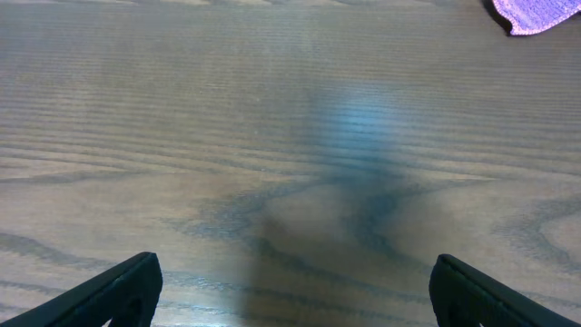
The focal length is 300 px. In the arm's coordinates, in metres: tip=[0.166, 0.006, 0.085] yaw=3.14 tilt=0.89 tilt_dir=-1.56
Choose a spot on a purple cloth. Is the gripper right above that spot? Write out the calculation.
Purple cloth: at (533, 14)
Spot straight below the gripper: (293, 284)
Gap right in the image ≈ 0.218 m
Gap up in the image ≈ 0.227 m
Image right, in the arm's axes = (cos(yaw), sin(yaw)) = (cos(3.14), sin(3.14)) = (-1.000, 0.002)
Image up, in the arm's axes = (-sin(yaw), cos(yaw)) = (-0.002, -1.000)
Move = gap right × image right + gap up × image up = 0.218 × (-1.000, 0.002) + 0.227 × (-0.002, -1.000) = (-0.218, -0.227) m
Goal = tip + move = (0.166, 0.006) + (-0.218, -0.227) = (-0.052, -0.221) m
Length of the move = √((-0.218)² + (-0.227)²) = 0.315 m
Lined up (within 0.02 m)? 0.315 ≥ 0.02, so no
